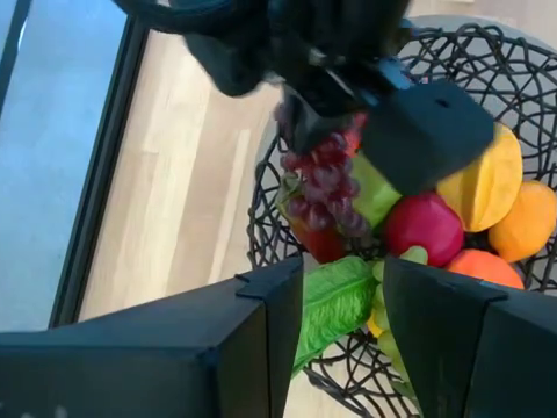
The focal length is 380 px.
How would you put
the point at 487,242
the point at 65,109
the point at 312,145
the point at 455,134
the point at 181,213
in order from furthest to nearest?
the point at 65,109 → the point at 181,213 → the point at 487,242 → the point at 312,145 → the point at 455,134

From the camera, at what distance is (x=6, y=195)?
1492 millimetres

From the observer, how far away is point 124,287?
43.6 cm

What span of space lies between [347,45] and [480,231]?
238 millimetres

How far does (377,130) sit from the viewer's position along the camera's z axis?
0.17 metres

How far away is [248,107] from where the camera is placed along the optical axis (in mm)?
438

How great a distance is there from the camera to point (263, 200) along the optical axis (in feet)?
1.05

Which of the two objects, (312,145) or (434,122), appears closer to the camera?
(434,122)

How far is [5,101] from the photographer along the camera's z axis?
1.59m

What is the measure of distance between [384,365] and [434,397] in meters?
0.27

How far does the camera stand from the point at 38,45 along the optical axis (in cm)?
162.6

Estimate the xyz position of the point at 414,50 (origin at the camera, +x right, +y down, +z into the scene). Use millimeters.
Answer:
(127, -147, 339)

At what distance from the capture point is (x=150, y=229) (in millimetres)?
442

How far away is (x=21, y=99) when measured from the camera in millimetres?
1581

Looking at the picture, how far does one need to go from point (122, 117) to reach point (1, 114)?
1468 mm

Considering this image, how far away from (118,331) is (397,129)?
5.57 inches

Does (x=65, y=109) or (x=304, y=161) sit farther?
(x=65, y=109)

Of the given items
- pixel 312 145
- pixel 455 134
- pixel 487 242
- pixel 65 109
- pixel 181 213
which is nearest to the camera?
pixel 455 134

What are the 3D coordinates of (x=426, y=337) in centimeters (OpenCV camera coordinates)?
(3.3, 2.8, 8.0)

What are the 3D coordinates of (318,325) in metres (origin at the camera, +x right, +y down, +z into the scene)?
(0.027, 0.078, 0.249)

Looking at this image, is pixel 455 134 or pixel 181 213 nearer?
pixel 455 134

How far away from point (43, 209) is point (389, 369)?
1.47 m

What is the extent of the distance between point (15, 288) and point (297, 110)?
1.52m
